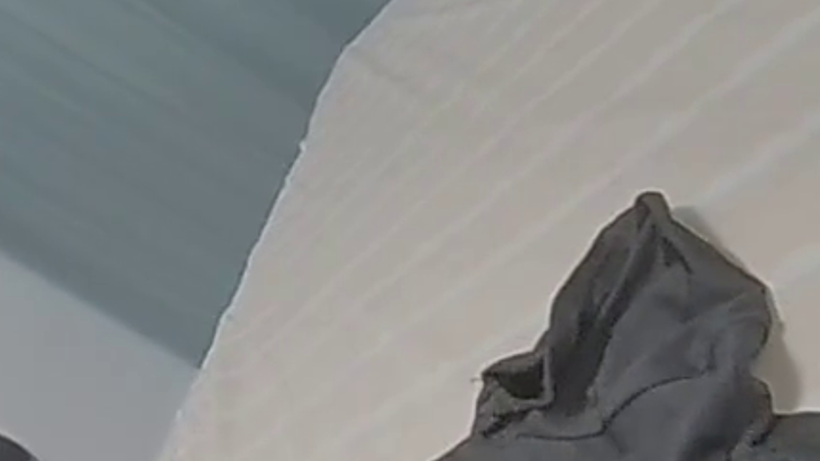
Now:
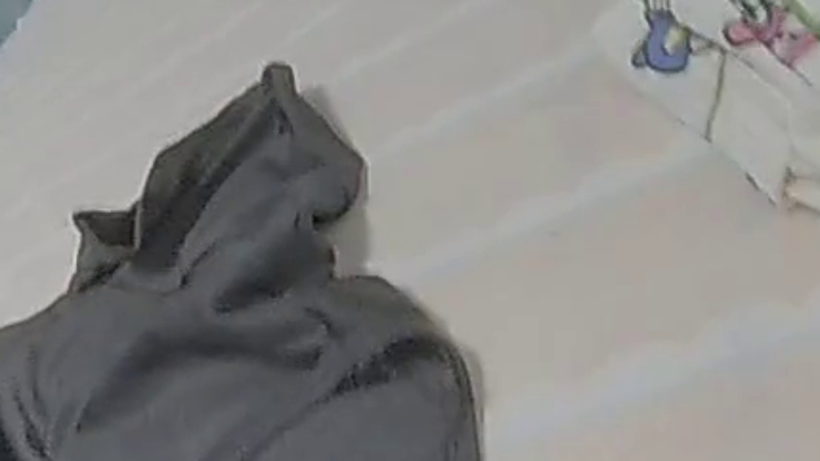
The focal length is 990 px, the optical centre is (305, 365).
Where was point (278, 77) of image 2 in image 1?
[651, 205]
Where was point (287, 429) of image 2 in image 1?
out of view
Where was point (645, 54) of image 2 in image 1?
out of view
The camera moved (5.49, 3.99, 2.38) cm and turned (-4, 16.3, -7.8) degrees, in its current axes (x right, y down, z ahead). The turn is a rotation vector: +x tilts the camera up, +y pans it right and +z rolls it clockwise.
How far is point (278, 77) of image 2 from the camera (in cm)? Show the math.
Match in image 1: (651, 205)
Lens distortion: too large to triangulate
Estimated depth ≈ 43.3 cm
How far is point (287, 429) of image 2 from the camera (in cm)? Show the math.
Match in image 1: out of view, so can't triangulate
Estimated depth ≈ 29.7 cm
